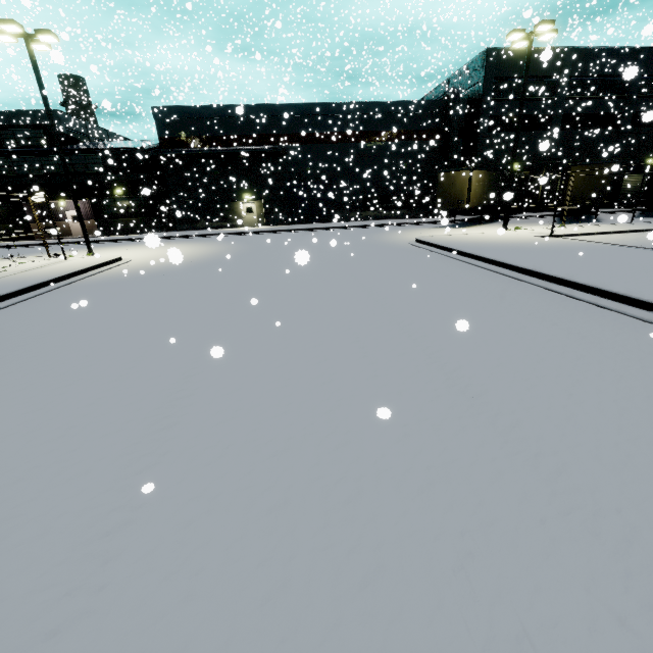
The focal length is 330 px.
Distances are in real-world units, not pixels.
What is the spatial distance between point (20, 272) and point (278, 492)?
16.1m

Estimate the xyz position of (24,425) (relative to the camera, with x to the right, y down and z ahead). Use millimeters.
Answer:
(-3645, 1203, 3947)

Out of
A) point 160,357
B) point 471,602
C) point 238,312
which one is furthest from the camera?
point 238,312

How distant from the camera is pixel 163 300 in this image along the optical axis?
29.9 ft

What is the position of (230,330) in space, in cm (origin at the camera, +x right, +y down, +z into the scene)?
(-198, 7, 670)

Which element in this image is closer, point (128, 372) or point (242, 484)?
point (242, 484)

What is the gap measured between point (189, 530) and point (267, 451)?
96 centimetres

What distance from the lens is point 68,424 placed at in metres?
3.92

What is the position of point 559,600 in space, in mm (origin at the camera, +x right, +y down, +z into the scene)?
(1439, 1691, 2016)

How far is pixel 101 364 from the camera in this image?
545 cm

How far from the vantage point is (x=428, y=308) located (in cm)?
739

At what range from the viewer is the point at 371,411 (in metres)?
3.89

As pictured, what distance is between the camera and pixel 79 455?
341cm

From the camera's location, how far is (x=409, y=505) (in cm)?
268

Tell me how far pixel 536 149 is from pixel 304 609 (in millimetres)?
44791

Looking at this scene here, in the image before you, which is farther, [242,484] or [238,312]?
[238,312]

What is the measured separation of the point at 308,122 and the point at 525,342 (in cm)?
3345

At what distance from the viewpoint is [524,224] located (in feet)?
81.9

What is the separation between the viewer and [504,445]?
3.28m

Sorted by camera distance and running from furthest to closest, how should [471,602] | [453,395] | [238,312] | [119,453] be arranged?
[238,312], [453,395], [119,453], [471,602]

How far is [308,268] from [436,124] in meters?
29.9

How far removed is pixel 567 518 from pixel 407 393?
1.98 meters

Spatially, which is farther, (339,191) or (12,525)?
(339,191)
